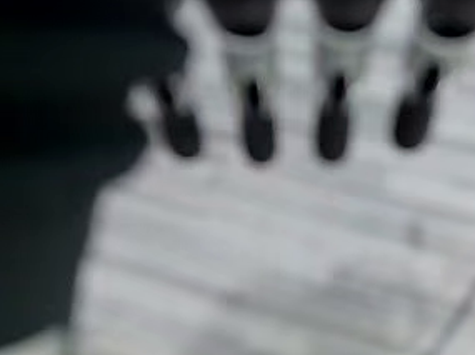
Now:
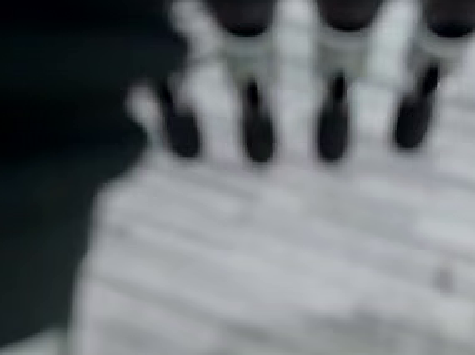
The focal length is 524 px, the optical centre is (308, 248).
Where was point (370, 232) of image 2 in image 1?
[341, 192]
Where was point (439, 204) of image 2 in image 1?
[408, 160]
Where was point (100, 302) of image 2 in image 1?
hidden
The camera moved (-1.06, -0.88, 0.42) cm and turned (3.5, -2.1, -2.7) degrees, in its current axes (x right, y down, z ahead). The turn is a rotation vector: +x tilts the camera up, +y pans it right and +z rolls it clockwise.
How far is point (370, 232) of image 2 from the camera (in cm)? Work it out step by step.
Same point in image 1: (341, 192)
Lens distortion: small
Corrected for the turn = (341, 192) rotated by (-3.5, 2.1, 2.7) degrees = (362, 226)
Parallax in x = 362 - 370 = -8 px, too small to triangulate
Depth ≈ 68.4 cm
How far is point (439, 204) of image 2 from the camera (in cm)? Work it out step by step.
Same point in image 1: (408, 160)
Lens distortion: small
Corrected for the turn = (408, 160) rotated by (-3.5, 2.1, 2.7) degrees = (430, 197)
Parallax in x = 430 - 439 = -9 px, too small to triangulate
Depth ≈ 69.2 cm
